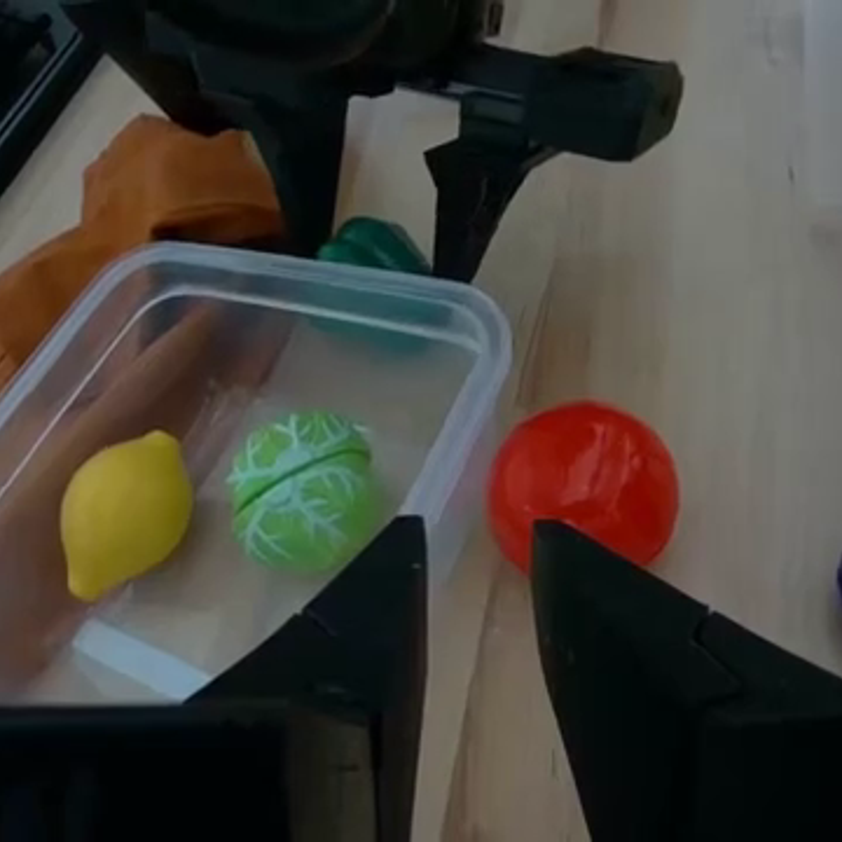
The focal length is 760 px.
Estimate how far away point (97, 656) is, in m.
0.27
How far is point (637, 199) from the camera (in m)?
0.31
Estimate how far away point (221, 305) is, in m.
0.29
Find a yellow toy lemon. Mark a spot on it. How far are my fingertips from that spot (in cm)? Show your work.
Where the fingertips would meet: pixel (482, 561), depth ≈ 11.0 cm
Yellow toy lemon: pixel (129, 494), depth ≈ 25.8 cm
Ahead = object depth − fingertip depth = 25.8 − 11.0 = 14.8 cm
Right of the fingertips ≈ -10.6 cm
Down from the fingertips ≈ 0.3 cm
Distance = √(ahead² + right² + down²) = √(14.8² + (-10.6)² + 0.3²) = 18.2 cm
